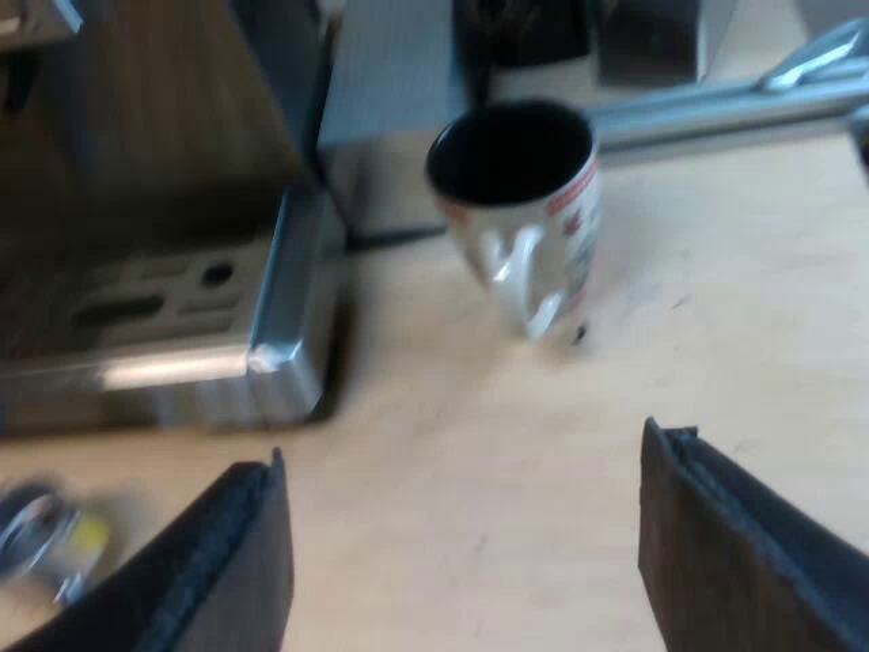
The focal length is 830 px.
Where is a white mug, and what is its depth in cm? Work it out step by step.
Pixel: (550, 245)
Endpoints: (513, 101), (513, 319)
Apparent span = 319 − 101 = 218 px
True span ≈ 11.3 cm
Depth = focal length × true span ÷ apparent span = 830 × 11.3 ÷ 218 = 43.0 cm
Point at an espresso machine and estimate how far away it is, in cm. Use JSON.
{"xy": [150, 367], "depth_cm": 42.5}
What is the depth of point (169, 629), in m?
0.075
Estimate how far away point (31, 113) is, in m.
0.445
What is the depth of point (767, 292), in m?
0.436
